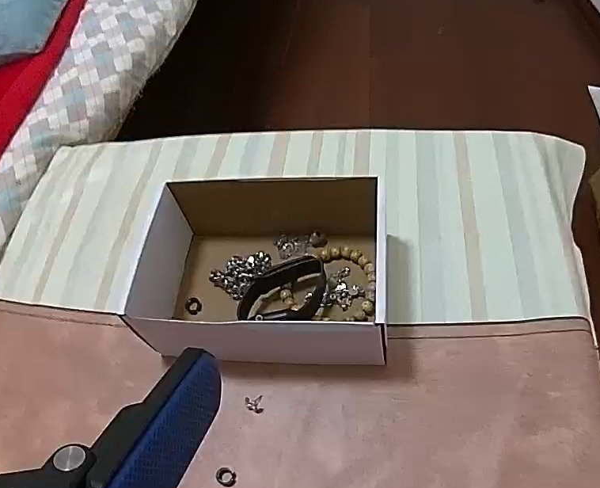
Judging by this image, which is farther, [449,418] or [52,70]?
[52,70]

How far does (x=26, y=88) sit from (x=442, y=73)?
1036 mm

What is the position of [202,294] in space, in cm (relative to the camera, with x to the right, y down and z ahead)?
(-8.3, 4.2, 40.3)

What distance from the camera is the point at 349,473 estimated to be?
0.30m

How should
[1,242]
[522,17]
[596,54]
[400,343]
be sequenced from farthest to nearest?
[522,17], [596,54], [1,242], [400,343]

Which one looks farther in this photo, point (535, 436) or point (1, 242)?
point (1, 242)

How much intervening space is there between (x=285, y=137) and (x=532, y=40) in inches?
45.89

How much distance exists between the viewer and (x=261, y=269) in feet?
1.33

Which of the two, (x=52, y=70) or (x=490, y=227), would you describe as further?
(x=52, y=70)

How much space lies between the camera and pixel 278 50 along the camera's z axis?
1.40 m

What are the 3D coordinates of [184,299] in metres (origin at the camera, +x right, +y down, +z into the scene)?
(-0.099, 0.047, 0.403)

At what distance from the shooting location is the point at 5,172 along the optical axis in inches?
19.66

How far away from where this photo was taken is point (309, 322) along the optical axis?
0.964 ft

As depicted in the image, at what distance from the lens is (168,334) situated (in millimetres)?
332

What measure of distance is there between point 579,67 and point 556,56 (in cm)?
7.7

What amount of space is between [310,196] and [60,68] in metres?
0.50

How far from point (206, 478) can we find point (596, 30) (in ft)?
5.26

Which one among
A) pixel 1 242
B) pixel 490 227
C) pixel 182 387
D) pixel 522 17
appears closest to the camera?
pixel 182 387

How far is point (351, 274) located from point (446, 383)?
11.5cm

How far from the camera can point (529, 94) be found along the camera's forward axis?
1130mm

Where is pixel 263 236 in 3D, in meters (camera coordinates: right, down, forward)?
(-0.032, -0.006, 0.426)

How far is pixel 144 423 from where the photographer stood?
85 mm

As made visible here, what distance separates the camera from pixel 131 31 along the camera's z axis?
0.69m
